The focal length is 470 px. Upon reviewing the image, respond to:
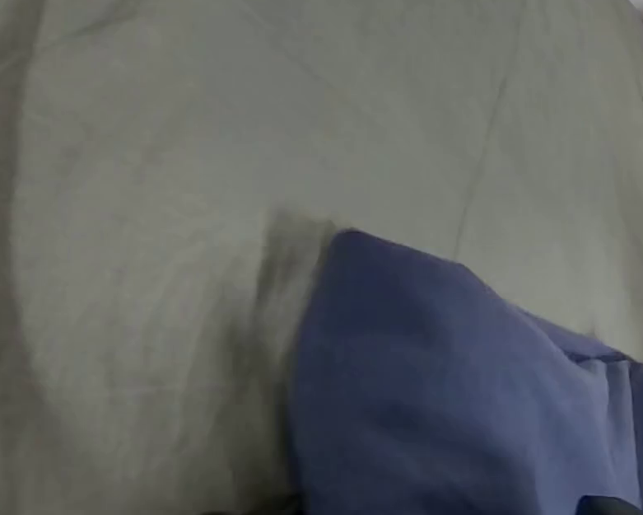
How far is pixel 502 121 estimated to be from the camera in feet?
0.719

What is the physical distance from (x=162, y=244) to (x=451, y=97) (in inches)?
5.81

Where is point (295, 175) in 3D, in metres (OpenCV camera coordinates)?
(-0.008, -0.024, 0.139)

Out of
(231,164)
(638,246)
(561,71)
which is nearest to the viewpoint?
(231,164)

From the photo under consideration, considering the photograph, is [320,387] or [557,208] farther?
[557,208]

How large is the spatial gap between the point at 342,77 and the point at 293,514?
0.467 ft

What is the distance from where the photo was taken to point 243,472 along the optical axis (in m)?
0.100

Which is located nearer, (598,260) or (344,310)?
(344,310)

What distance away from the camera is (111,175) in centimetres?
11.0

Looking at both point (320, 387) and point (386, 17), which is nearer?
point (320, 387)

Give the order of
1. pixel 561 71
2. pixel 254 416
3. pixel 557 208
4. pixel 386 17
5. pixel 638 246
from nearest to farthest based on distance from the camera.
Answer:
pixel 254 416, pixel 386 17, pixel 557 208, pixel 638 246, pixel 561 71

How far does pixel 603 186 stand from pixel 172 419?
287 mm

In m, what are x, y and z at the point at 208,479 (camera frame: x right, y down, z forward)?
(-0.027, 0.047, 0.095)

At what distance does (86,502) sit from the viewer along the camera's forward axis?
81mm

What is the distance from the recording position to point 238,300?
116mm

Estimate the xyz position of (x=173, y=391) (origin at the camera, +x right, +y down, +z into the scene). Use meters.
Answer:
(-0.034, 0.028, 0.099)

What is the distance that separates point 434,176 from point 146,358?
0.399 ft

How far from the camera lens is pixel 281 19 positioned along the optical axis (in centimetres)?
16.0

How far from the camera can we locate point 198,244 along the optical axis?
116mm

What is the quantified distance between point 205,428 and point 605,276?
0.736 feet

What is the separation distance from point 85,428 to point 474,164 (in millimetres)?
171

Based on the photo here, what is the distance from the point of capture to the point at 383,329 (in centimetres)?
12.2

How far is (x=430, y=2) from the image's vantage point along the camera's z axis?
0.736 feet
